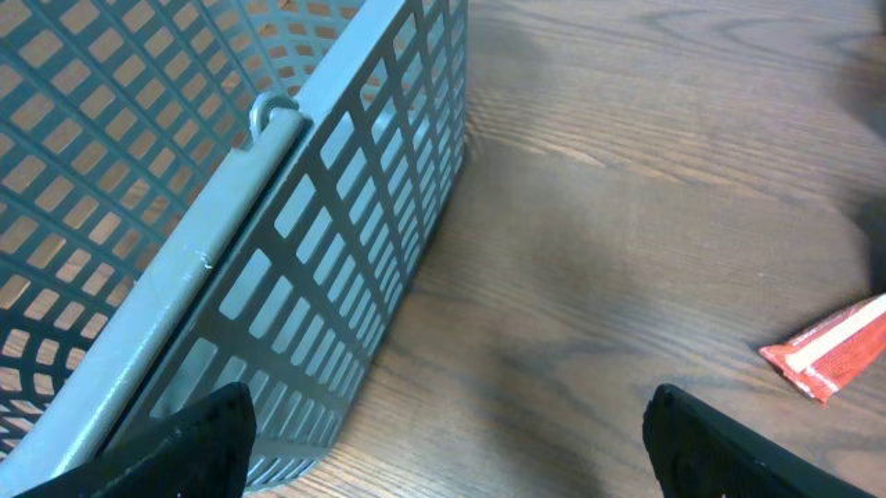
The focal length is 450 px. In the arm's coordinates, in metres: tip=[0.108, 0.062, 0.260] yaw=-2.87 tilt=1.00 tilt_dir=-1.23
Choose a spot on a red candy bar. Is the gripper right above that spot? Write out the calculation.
Red candy bar: pixel (832, 352)
Spot straight below the gripper: (482, 484)
Offset right in the image ≈ 0.274 m
Offset up in the image ≈ 0.090 m
Image right, in the arm's axes = (cos(yaw), sin(yaw)) = (cos(-2.87), sin(-2.87)) = (-0.963, -0.268)
Image up, in the arm's axes = (-sin(yaw), cos(yaw)) = (0.268, -0.963)
Move = offset right * image right + offset up * image up = 0.274 * (-0.963, -0.268) + 0.090 * (0.268, -0.963) = (-0.240, -0.160) m
New position = tip + move = (0.108, 0.062) + (-0.240, -0.160) = (-0.132, -0.098) m
Length of the move = sqrt((-0.240)^2 + (-0.160)^2) = 0.288 m
Lined up (within 0.02 m)? 0.288 >= 0.02, so no
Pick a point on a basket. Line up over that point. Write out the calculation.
Basket: pixel (208, 263)
Spot straight below the gripper: (482, 484)
Offset right in the image ≈ -0.061 m
Offset up in the image ≈ 0.037 m
Image right, in the arm's axes = (cos(yaw), sin(yaw)) = (cos(-2.87), sin(-2.87)) = (-0.963, -0.268)
Image up, in the arm's axes = (-sin(yaw), cos(yaw)) = (0.268, -0.963)
Move = offset right * image right + offset up * image up = -0.061 * (-0.963, -0.268) + 0.037 * (0.268, -0.963) = (0.069, -0.019) m
New position = tip + move = (0.108, 0.062) + (0.069, -0.019) = (0.177, 0.043) m
Length of the move = sqrt(0.069^2 + (-0.019)^2) = 0.072 m
Lined up before moving (within 0.02 m)? 0.072 >= 0.02, so no
